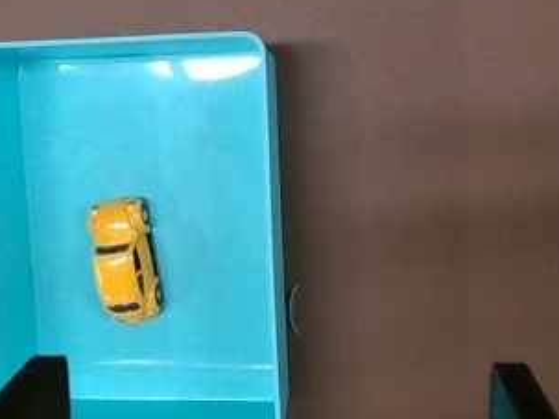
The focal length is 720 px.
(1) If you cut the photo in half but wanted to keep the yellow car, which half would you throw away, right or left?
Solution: right
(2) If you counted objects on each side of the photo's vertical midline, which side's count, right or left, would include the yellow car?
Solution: left
